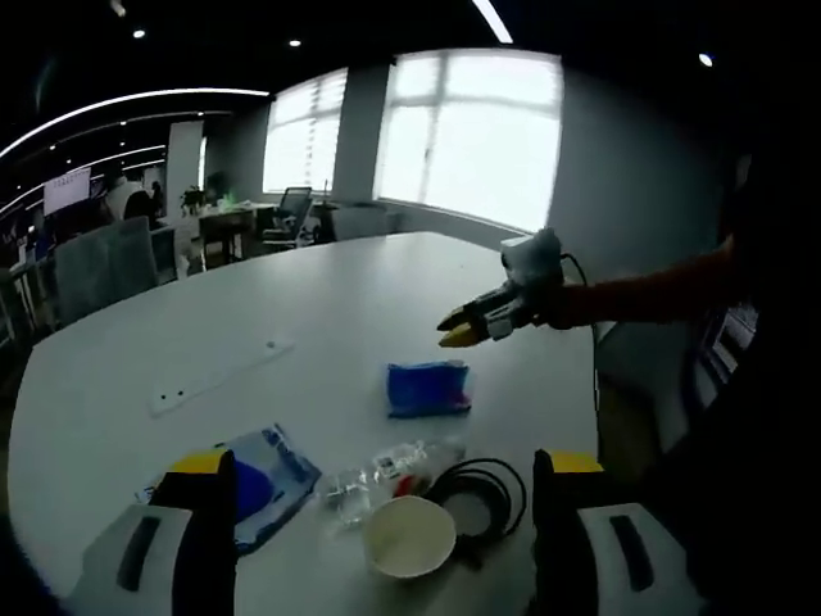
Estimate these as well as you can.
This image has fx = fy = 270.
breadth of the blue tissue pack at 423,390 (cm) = 8.0
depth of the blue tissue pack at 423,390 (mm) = 408
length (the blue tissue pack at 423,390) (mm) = 121
